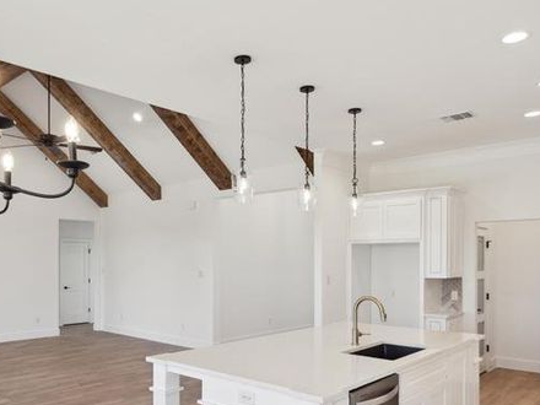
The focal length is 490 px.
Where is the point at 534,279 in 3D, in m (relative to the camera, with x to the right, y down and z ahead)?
(3.47, 1.06, 6.81)

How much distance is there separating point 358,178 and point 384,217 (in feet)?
2.59

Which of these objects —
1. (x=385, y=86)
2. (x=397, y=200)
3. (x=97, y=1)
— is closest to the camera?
(x=97, y=1)

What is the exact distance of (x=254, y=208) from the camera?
8.48m

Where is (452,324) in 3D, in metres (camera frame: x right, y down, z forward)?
(2.14, 1.48, 5.94)

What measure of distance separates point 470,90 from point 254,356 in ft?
9.00

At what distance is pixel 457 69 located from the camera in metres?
3.72

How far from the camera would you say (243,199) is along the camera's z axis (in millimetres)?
3559

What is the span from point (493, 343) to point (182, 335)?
4.73m

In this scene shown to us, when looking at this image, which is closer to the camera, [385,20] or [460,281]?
[385,20]

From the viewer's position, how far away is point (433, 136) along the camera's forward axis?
18.5 ft

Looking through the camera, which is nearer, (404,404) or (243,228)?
(404,404)

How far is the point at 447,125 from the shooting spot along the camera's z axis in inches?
205

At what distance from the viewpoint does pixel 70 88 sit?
7156 millimetres

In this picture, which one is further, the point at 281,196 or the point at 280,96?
the point at 281,196

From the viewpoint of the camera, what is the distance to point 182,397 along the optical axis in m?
4.95

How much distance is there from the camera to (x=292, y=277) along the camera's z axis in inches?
341

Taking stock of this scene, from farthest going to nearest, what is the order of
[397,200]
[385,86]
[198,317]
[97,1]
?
[198,317], [397,200], [385,86], [97,1]

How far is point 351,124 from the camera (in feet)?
16.7

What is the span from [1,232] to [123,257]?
225 centimetres

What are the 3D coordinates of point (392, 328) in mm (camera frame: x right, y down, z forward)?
(1019, 1083, 4187)

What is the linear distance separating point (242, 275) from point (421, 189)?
3.49 metres

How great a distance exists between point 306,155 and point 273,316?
11.4 ft
